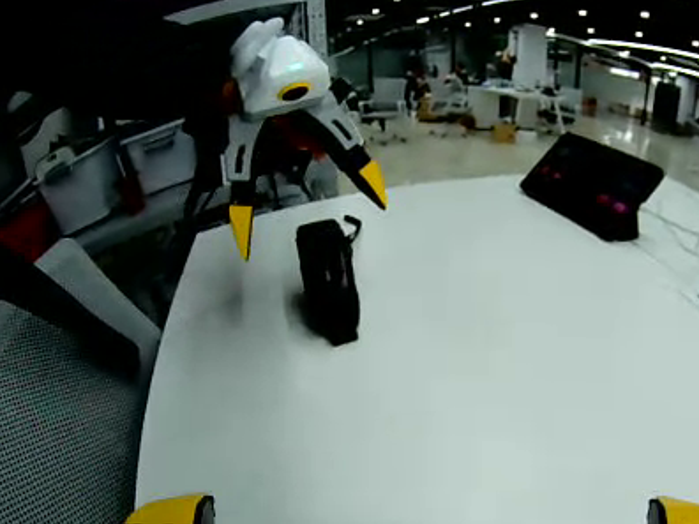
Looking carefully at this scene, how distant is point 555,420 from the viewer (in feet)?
0.69

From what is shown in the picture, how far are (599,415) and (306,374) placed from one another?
9.06 inches

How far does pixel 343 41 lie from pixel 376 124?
196.7 centimetres

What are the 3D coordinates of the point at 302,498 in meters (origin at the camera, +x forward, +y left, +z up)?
(0.198, 0.036, -0.143)

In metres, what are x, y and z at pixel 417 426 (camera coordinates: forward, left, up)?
(0.232, -0.043, -0.110)

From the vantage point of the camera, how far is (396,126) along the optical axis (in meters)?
4.63

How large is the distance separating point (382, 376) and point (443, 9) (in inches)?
248.47

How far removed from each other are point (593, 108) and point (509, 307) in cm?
569.5

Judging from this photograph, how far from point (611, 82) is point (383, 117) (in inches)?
137.43

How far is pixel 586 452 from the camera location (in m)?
0.18

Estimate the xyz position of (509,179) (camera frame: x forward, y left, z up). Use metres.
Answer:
(0.642, -0.289, 0.163)

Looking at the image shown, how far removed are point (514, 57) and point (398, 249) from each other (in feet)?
17.26

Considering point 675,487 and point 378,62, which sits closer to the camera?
point 675,487

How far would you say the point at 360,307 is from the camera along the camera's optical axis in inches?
14.08

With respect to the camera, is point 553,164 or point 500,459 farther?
point 553,164

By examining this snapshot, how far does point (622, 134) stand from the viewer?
367.1cm

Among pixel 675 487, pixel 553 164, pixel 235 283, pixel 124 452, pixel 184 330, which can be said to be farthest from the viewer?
pixel 553 164

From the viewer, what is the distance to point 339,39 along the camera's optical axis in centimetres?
524.6

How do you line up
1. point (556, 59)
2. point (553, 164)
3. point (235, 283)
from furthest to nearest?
point (556, 59), point (553, 164), point (235, 283)

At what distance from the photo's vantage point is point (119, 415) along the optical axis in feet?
0.89

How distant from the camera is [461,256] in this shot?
16.31 inches

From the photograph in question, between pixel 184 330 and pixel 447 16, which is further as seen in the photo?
pixel 447 16

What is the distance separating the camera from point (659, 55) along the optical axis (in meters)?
3.55
